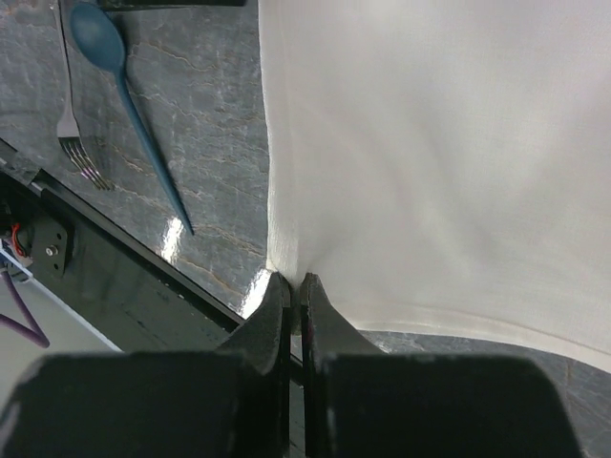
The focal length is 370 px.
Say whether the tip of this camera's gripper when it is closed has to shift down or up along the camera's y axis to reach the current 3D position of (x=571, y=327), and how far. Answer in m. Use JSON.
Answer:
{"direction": "down", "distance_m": 0.033}

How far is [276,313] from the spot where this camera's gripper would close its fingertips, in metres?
0.049

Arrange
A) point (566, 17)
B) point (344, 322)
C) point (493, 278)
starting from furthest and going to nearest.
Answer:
1. point (493, 278)
2. point (566, 17)
3. point (344, 322)

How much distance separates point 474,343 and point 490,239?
70 millimetres

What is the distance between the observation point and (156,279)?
13.19 inches

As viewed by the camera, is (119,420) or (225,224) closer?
(119,420)

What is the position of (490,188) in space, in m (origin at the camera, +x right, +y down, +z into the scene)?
(0.098, -0.022, 0.195)

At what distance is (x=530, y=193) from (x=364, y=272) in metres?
0.106

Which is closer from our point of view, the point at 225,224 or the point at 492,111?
the point at 492,111

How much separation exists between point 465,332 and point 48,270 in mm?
407

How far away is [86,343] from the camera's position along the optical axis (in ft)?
1.371

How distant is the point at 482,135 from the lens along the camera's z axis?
18.9 cm

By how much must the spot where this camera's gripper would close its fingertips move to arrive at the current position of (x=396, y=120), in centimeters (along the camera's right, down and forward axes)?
(5.3, -8.1, 5.6)

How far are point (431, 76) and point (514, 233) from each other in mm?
93

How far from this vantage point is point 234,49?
0.232m

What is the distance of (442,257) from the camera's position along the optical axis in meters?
0.219

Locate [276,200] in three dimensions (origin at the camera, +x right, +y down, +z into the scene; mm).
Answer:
(-19, -20, 255)

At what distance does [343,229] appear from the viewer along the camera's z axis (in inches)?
9.47

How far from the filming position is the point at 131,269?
34.4 cm

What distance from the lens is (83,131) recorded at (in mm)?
313

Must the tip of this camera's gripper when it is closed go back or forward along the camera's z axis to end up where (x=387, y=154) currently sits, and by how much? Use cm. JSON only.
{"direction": "forward", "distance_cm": 6.5}

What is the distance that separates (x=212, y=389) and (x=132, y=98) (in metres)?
0.297

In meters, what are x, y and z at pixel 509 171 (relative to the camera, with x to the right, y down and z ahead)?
(0.105, -0.030, 0.189)

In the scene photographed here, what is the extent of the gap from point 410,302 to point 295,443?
16.3 cm

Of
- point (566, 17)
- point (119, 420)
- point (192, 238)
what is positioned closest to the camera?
point (119, 420)

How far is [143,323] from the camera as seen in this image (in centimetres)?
36.1

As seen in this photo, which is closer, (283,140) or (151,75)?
(283,140)
